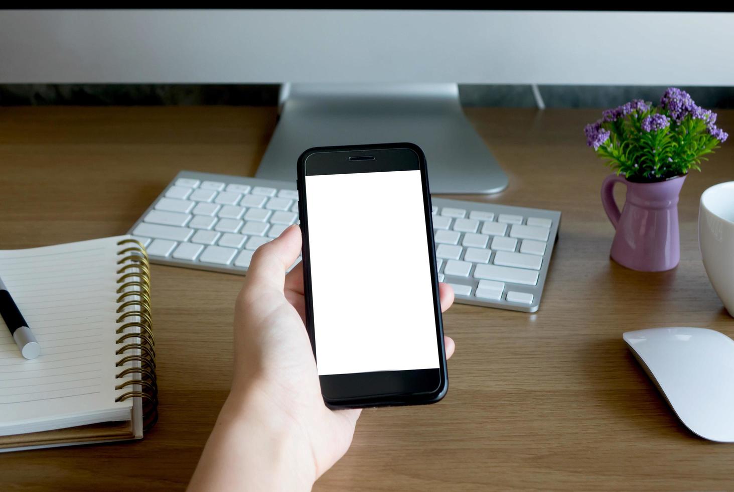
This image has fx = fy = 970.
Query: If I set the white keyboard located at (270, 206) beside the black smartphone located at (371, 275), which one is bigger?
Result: The white keyboard
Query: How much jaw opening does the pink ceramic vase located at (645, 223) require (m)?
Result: 0.058 m
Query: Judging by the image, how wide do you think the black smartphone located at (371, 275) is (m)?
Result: 0.071 m
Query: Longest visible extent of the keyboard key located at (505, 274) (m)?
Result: 0.040 m
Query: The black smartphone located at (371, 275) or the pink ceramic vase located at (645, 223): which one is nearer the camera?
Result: The black smartphone
